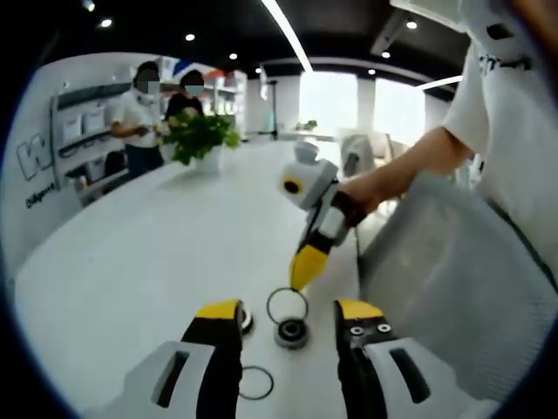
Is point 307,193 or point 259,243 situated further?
point 259,243

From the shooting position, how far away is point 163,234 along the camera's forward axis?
37.4 centimetres

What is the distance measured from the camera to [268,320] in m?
0.210

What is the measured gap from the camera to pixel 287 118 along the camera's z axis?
4.646m

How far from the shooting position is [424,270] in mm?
175

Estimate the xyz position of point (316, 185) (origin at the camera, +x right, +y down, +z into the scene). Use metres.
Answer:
(0.040, -0.037, 0.235)

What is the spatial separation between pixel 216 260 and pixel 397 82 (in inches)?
226.48

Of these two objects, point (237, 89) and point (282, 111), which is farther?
point (282, 111)

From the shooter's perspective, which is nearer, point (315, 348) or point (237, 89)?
point (315, 348)

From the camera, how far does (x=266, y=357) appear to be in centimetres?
16.4

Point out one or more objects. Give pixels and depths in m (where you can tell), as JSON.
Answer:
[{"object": "thin black rubber ring", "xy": [287, 304]}, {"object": "potted plant", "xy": [200, 134], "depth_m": 0.659}]

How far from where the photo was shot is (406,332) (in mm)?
149

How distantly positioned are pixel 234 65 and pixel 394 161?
16.327 feet

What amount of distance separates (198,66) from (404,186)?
413.8cm

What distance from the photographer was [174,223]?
41.6 centimetres

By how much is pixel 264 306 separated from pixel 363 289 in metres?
0.162

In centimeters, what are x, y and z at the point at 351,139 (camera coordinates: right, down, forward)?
(41.7, -46.5, 103.6)

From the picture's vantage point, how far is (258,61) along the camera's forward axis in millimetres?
3485
